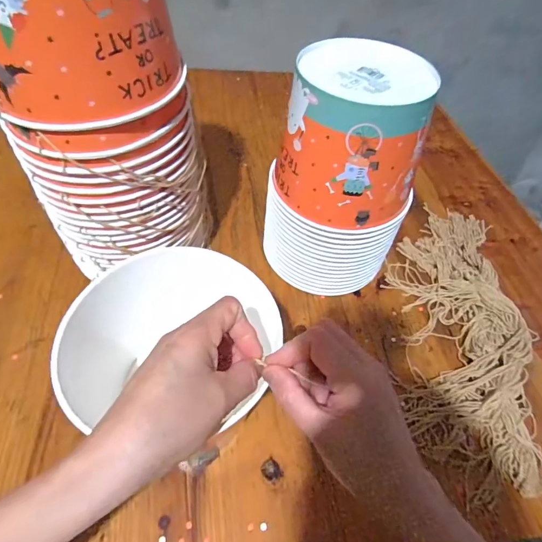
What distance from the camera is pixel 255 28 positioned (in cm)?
77.9

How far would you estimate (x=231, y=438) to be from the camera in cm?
38.2

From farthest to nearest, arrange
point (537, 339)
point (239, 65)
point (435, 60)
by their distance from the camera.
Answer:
point (435, 60)
point (239, 65)
point (537, 339)

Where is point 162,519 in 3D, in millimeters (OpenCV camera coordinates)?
(-92, 211, 344)

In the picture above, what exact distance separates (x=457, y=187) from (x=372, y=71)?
36.6 cm

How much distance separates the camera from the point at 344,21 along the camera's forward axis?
78.3cm

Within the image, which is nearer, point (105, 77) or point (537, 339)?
point (105, 77)

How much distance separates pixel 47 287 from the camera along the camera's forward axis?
465 mm

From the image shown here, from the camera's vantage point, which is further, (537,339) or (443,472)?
(537,339)

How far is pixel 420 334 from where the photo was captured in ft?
1.49

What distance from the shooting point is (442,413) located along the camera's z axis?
15.55 inches

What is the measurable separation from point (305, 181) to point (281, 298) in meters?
0.17

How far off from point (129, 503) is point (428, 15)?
1022mm

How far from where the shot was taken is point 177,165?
371mm

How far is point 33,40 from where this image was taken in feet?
0.78

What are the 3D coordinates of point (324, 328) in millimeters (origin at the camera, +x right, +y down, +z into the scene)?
(38, 39, 268)

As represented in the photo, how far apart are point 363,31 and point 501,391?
0.78m

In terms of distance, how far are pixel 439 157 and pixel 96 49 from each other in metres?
0.62

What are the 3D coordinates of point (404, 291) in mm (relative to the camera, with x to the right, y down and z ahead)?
(176, 25, 493)

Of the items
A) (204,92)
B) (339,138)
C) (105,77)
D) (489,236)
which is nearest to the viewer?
(105,77)

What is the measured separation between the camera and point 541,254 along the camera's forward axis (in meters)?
0.54

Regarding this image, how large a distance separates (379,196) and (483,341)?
0.729ft

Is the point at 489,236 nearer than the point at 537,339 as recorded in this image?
No
